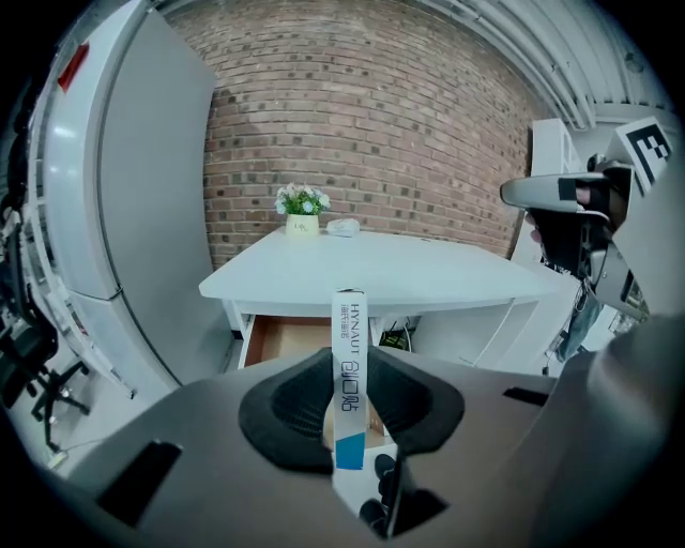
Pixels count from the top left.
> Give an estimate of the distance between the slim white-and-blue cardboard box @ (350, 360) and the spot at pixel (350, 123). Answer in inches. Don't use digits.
Thirty-four inches
